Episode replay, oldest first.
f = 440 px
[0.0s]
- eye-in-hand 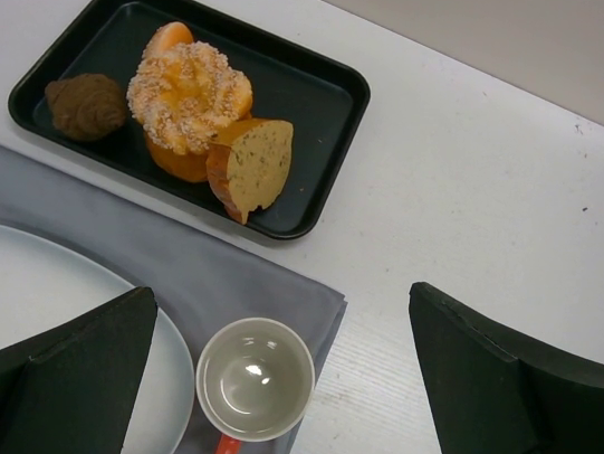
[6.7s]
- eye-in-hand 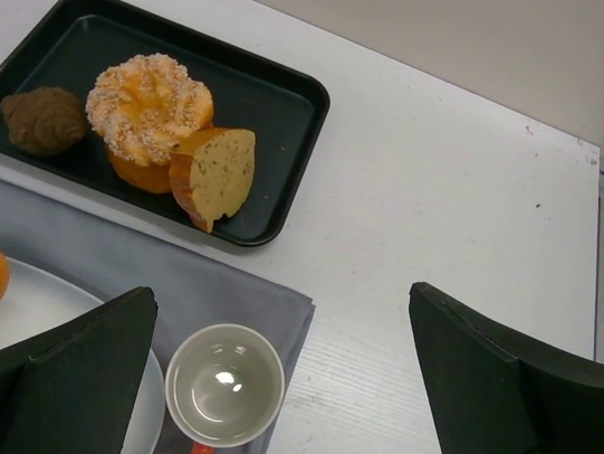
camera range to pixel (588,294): 0.517 m.
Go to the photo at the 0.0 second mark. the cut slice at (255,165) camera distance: 0.406 m.
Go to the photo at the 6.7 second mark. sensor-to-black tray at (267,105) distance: 0.539 m.
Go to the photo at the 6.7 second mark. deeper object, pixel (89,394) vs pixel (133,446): Pixel (133,446).
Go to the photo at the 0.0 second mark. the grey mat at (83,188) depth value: 0.431 m.
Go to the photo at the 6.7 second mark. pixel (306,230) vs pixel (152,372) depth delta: 0.120 m.
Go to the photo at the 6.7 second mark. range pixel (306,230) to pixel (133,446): 0.257 m.
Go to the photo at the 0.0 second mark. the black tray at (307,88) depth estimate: 0.537 m.
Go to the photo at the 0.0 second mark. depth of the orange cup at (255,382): 0.340 m.
